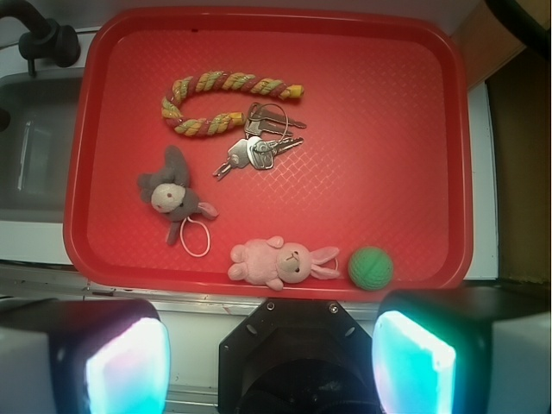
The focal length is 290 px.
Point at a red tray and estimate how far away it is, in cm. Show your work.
Pixel: (378, 172)
Opposite edges: (73, 144), (469, 161)
Size in pixels = sqrt((469 - 73)^2 + (161 - 144)^2) = 396 px
Actual size: about 41.6 cm
Distance = focal length * actual size / size in pixels = 290 * 41.6 / 396 = 30.5 cm
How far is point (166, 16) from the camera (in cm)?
30.0
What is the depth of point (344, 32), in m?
0.306
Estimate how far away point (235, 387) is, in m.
0.256
